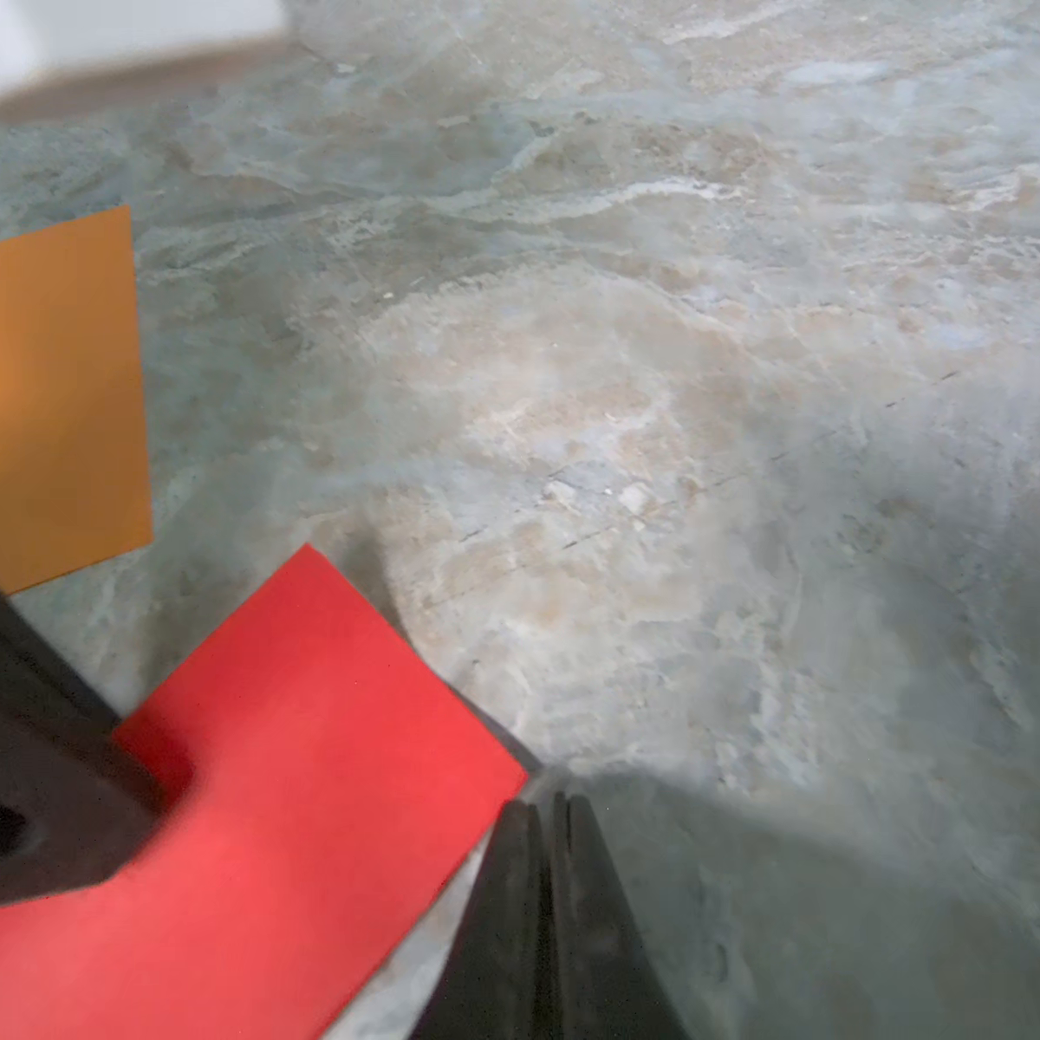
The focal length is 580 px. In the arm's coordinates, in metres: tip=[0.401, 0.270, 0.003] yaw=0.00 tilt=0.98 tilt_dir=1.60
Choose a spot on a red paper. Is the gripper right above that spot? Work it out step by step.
Red paper: pixel (344, 777)
Going straight down, the gripper lands at: (539, 846)
Error right in the image: about -0.034 m
Error up in the image: about 0.009 m
Image right, in the arm's axes = (cos(yaw), sin(yaw)) = (cos(0.00), sin(0.00)) = (1.000, 0.000)
Image up, in the arm's axes = (-sin(yaw), cos(yaw)) = (0.000, 1.000)
Move = error right * image right + error up * image up = -0.034 * (1.000, 0.000) + 0.009 * (0.000, 1.000) = (-0.034, 0.009) m
Goal = tip + move = (0.401, 0.270) + (-0.034, 0.009) = (0.367, 0.279) m
Distance to move = sqrt((-0.034)^2 + 0.009^2) = 0.035 m
Lined up (within 0.02 m)? 0.035 >= 0.02, so no
